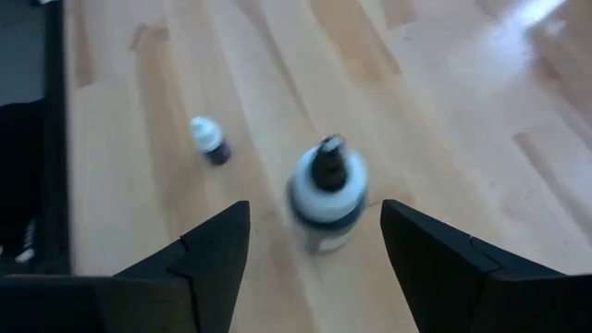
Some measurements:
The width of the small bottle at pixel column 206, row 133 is 1.7 centimetres.
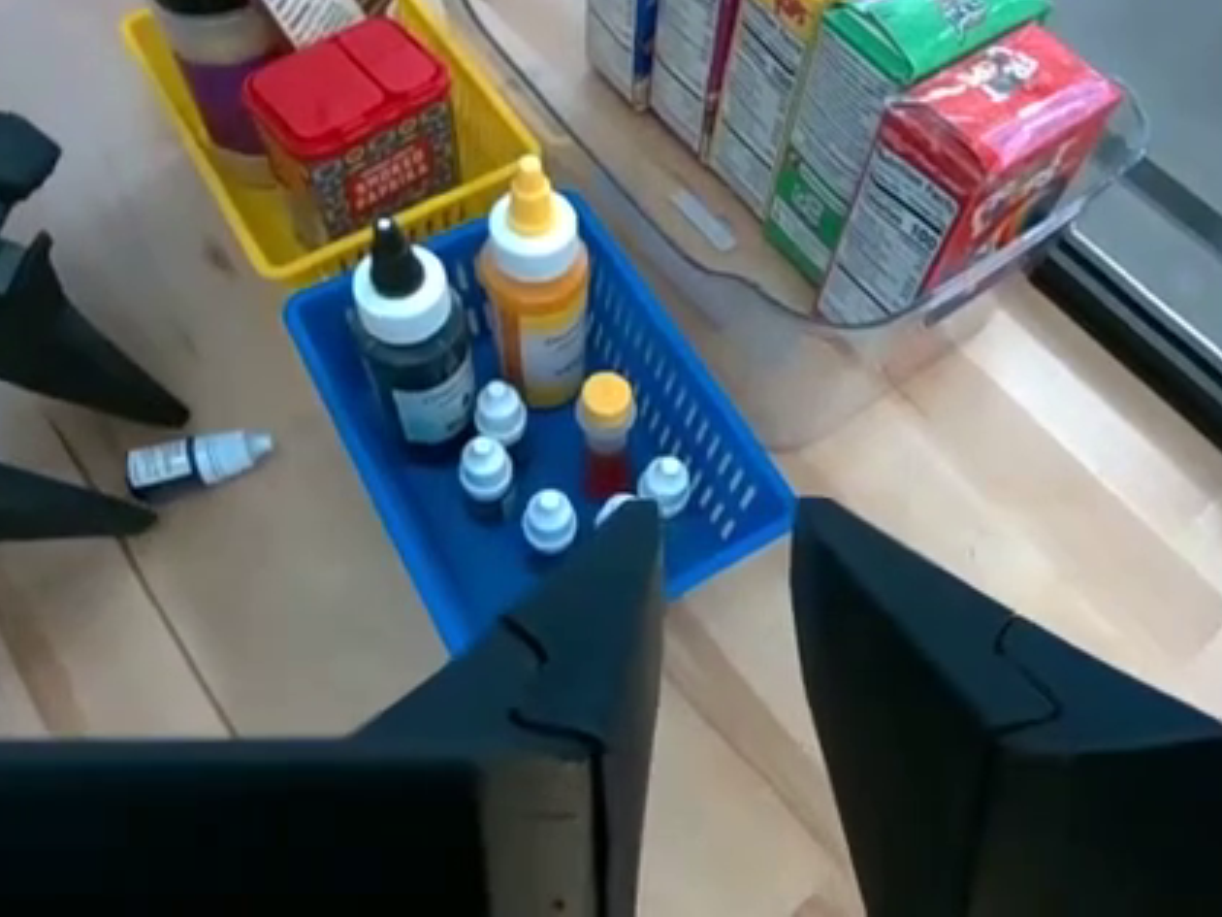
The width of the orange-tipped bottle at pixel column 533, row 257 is 3.3 centimetres.
